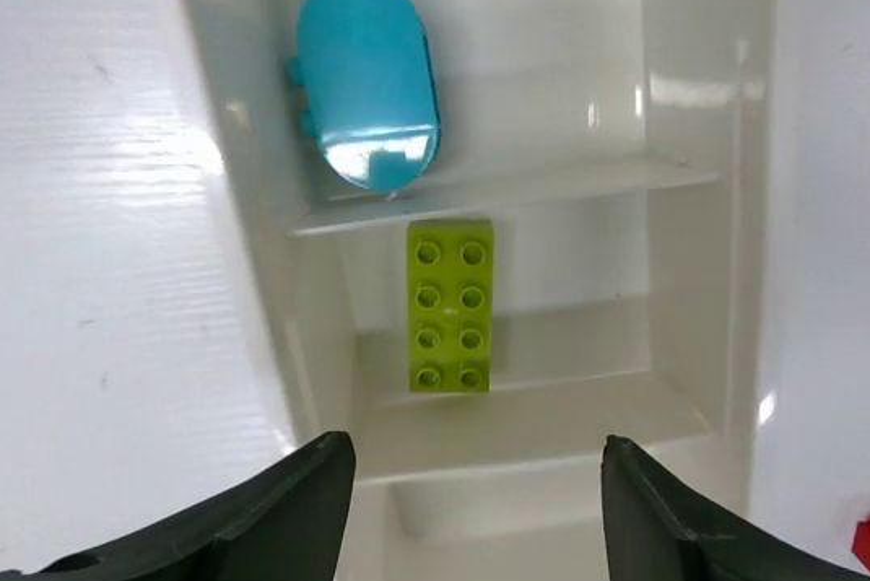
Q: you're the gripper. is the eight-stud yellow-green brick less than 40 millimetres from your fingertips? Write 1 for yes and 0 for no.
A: 0
